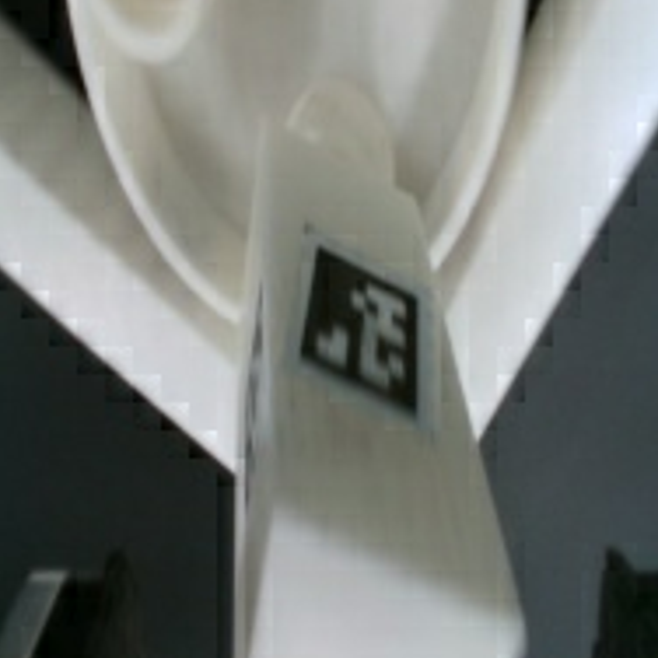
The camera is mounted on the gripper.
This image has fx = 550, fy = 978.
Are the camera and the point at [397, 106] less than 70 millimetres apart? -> No
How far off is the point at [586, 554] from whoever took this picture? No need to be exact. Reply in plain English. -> Measured from the camera, the point at [586, 554] is 193 millimetres away.
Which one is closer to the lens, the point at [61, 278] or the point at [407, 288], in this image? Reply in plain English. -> Depth-wise, of the point at [61, 278] and the point at [407, 288], the nearer is the point at [407, 288].
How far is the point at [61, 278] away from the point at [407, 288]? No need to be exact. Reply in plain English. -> The distance of the point at [61, 278] from the point at [407, 288] is about 98 millimetres.
